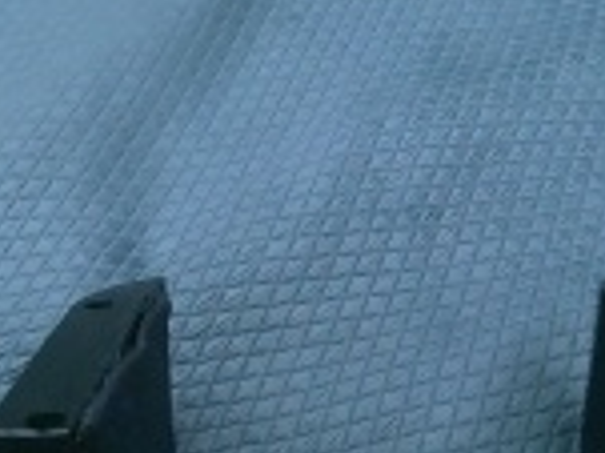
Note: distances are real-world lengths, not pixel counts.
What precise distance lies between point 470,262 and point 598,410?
0.117 ft

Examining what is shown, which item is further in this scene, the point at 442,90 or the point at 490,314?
the point at 442,90

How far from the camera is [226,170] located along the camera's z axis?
0.427ft

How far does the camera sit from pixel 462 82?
14.0 cm

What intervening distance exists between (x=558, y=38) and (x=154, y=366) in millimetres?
93

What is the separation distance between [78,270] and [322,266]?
33 millimetres

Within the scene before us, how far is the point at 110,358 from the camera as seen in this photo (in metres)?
0.077

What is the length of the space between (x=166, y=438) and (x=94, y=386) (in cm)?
2.0

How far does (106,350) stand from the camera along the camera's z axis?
0.257 ft

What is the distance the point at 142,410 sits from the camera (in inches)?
3.23

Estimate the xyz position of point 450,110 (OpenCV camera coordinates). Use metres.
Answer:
(0.023, -0.018, 0.137)

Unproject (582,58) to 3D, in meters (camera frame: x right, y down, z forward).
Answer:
(0.045, -0.027, 0.143)

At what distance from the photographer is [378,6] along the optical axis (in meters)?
0.150

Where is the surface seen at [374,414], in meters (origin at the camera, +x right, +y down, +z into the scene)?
(0.009, 0.024, 0.108)

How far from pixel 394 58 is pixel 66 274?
0.063 meters

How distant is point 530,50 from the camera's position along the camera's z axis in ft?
0.472

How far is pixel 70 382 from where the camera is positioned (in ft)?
0.240

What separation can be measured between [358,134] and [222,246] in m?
0.028

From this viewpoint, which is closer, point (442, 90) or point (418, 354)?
point (418, 354)

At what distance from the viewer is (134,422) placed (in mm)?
79
